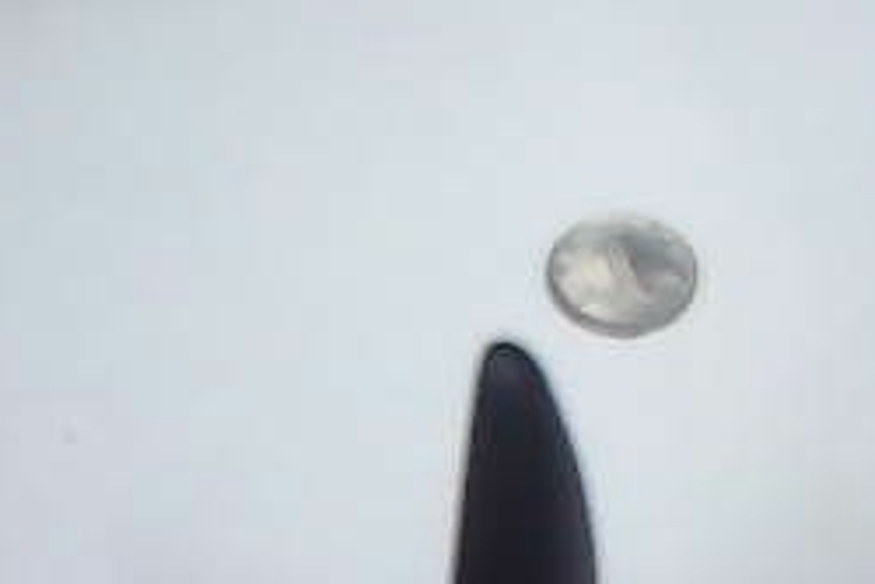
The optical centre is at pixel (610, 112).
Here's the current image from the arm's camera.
Q1. Please state where the grey coin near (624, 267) is relative to the camera as three numbers (x, y, z) in inches, using axes x forward, y left, z up.
A1. 7.9, -0.1, -0.8

